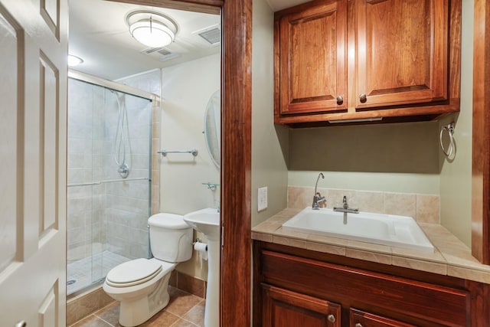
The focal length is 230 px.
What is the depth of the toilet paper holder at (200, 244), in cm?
217.2
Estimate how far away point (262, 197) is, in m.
1.328
